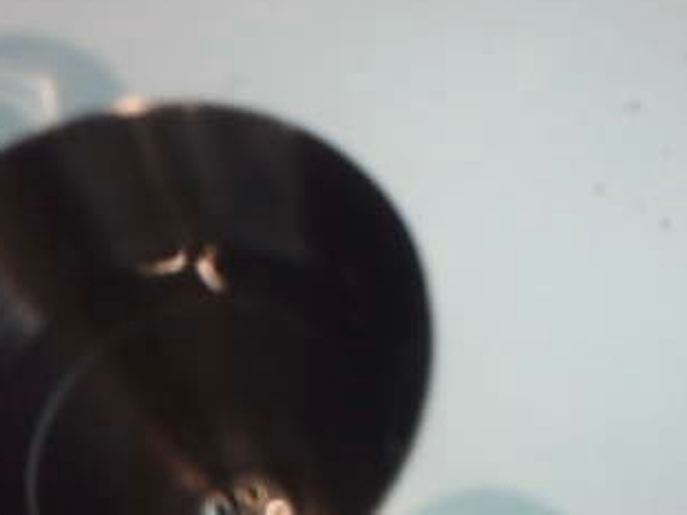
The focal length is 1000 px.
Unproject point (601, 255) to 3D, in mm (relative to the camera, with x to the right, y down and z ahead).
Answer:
(55, 0, 211)

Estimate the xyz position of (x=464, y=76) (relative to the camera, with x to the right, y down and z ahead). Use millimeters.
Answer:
(29, -44, 242)

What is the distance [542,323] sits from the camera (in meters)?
0.205

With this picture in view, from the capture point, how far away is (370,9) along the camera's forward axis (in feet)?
0.844

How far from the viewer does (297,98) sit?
0.245 meters

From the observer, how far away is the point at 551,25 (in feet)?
0.808

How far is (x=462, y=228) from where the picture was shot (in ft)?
0.719

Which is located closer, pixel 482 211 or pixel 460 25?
pixel 482 211

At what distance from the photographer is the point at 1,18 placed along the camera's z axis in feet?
0.898

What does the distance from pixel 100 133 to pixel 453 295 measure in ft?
0.447

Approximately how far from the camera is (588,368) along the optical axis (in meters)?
0.198

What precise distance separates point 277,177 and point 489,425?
0.401 ft

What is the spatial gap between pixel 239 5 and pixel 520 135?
0.085 meters

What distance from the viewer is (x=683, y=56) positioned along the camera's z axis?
235 mm

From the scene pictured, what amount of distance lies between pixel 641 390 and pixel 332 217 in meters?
0.128

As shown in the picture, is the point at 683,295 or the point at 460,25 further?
the point at 460,25

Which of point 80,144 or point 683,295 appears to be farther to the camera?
point 683,295
